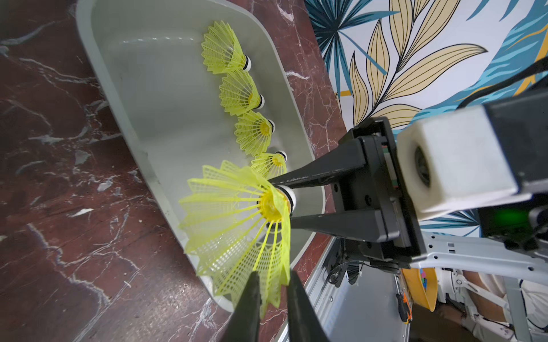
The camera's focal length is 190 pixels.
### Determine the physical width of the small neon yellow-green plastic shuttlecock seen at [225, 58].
6.2 centimeters

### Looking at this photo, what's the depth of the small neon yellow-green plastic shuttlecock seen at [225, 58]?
29.7 centimeters

